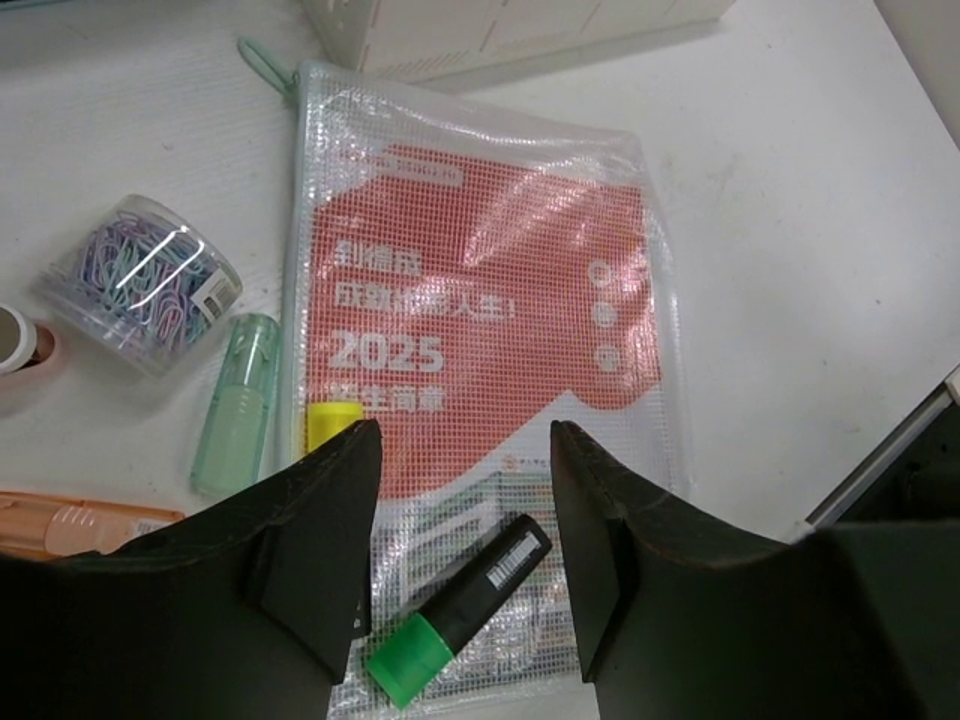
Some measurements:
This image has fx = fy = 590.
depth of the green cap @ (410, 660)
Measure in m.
Around 0.256 m.
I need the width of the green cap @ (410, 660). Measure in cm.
Around 3.2 cm.
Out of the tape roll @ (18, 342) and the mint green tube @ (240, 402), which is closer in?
The tape roll.
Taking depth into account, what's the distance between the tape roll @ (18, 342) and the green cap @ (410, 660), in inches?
Around 7.8 in.
